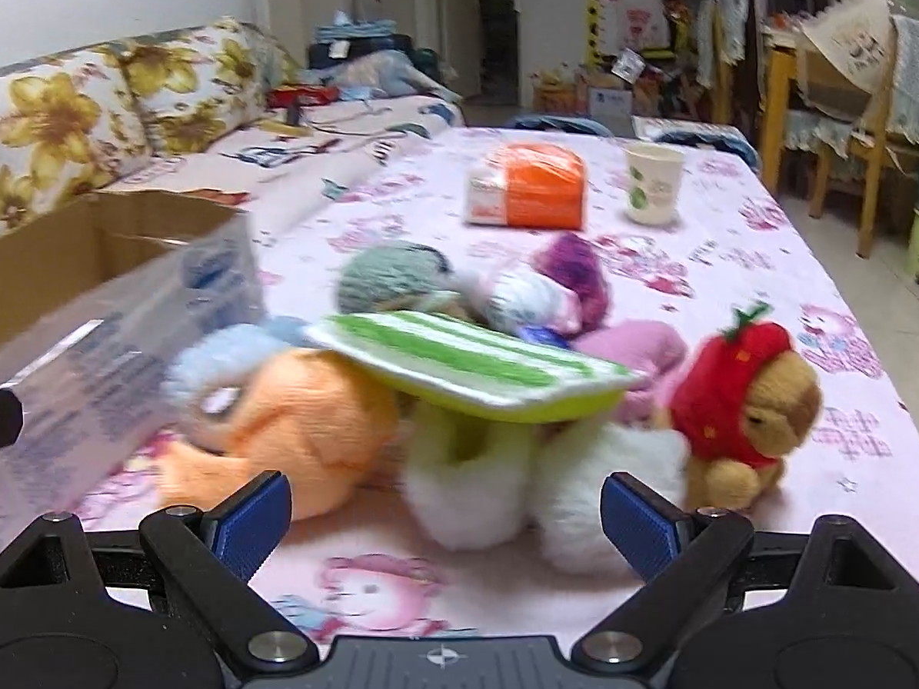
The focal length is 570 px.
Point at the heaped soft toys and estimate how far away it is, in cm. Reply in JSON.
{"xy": [448, 394], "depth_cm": 16.7}
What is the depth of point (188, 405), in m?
0.22
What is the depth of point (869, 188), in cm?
156.6
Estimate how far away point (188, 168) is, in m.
1.09
